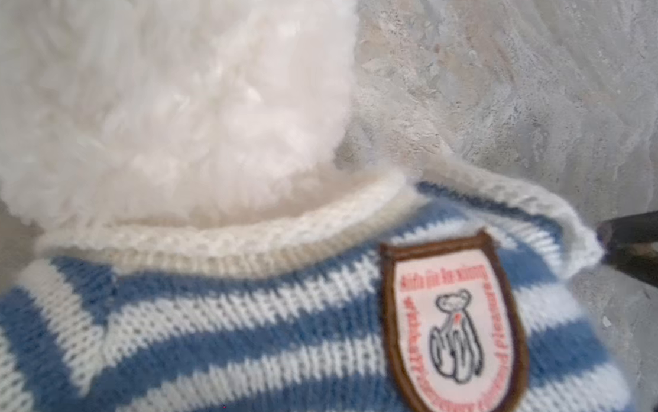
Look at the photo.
Question: Which of the two, the spot at pixel <519, 251> or the spot at pixel <106, 23>, is further from the camera?
Answer: the spot at pixel <519, 251>

Question: closer to camera: the spot at pixel <622, 186> or the spot at pixel <156, 329>?
Answer: the spot at pixel <156, 329>

Question: distance from camera to the spot at pixel <321, 31>?
Answer: 3.5 inches

Question: Tell me how far into the scene the spot at pixel <198, 135> sits, measured from the camera.
Answer: 3.0 inches

Question: What's the spatial distance between the spot at pixel <198, 135> and the spot at pixel <156, 329>?
Answer: 1.5 inches

Question: I need to know if the spot at pixel <88, 19> is closer than 1 inch to the camera. (yes/no)
Answer: no

